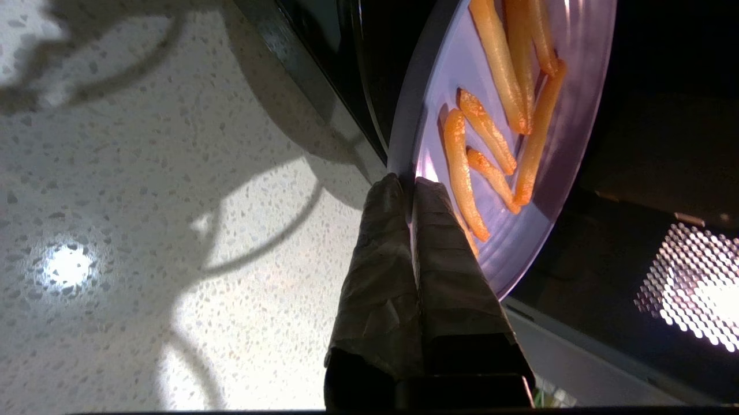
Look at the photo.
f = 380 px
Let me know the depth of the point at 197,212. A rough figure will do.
approximately 8 inches
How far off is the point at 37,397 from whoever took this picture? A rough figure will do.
approximately 6 inches
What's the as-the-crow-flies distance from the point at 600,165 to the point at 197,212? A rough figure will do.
approximately 11 inches
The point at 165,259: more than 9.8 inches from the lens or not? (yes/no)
no
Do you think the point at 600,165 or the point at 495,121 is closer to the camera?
the point at 495,121
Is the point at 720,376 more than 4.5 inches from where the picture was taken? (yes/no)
yes
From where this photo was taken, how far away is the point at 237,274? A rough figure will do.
approximately 9 inches
